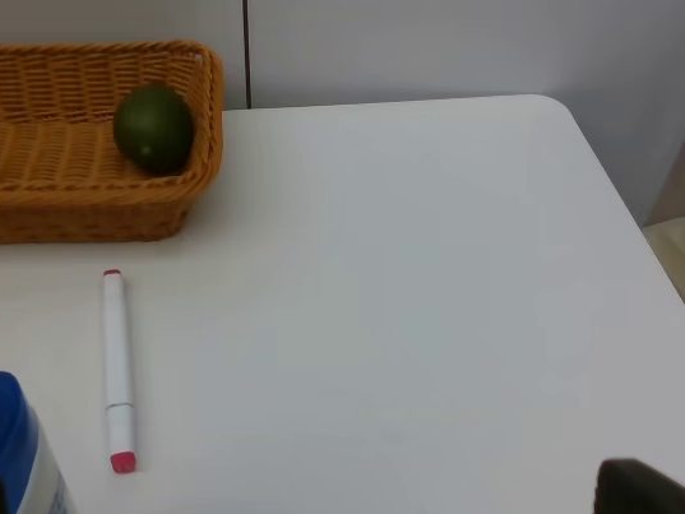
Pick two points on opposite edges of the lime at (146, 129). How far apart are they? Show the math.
Actual size ≈ 5.7 cm
Edge pixels: (114, 129), (194, 129)
Size in pixels = 194 − 114 = 80 px
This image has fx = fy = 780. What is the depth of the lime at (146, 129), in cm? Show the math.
Depth = focal length × actual size ÷ size in pixels = 780 × 5.7 ÷ 80 = 55.6 cm
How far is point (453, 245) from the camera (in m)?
0.55
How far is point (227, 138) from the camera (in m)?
0.63
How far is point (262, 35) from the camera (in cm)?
64.8
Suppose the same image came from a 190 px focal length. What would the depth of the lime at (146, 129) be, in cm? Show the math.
Depth = focal length × actual size ÷ size in pixels = 190 × 5.7 ÷ 80 = 13.5 cm
